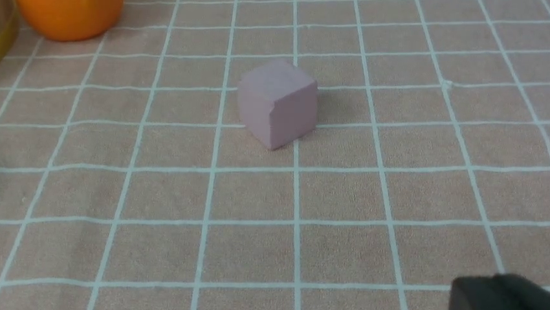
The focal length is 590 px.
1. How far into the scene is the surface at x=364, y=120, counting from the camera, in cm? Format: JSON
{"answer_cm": 37.8}
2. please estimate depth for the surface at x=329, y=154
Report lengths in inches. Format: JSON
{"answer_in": 13.9}
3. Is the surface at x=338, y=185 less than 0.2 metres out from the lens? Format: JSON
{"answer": false}
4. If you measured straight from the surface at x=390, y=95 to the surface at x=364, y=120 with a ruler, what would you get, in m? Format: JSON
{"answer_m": 0.033}
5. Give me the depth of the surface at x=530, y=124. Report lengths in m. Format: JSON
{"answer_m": 0.372}
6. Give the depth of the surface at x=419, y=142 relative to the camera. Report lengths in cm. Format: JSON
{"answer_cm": 36.1}
